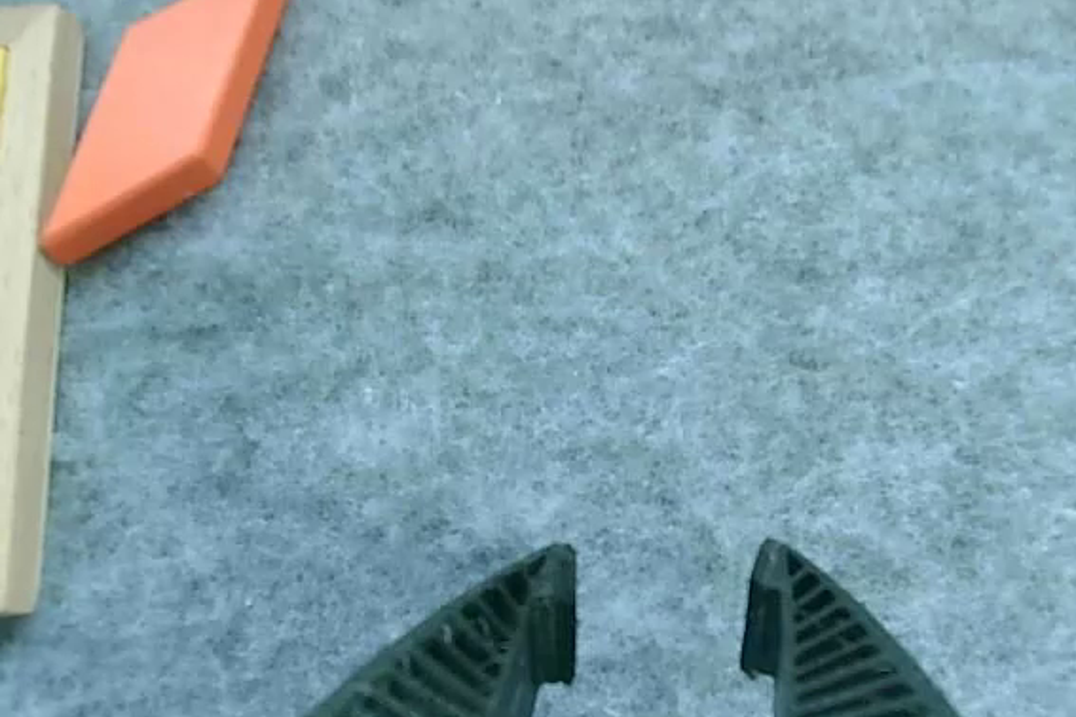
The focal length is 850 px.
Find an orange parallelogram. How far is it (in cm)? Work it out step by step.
Pixel: (173, 105)
Endpoints: (105, 83), (239, 137)
Size in the image = √((239 - 105)² + (137 - 83)²) = 144 px
Physical size ≈ 2.7 cm
Depth = focal length · physical size / size in the image = 850 · 2.7 / 144 = 15.9 cm
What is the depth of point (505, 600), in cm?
11.7
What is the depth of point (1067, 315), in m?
0.154
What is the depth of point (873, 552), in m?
0.145
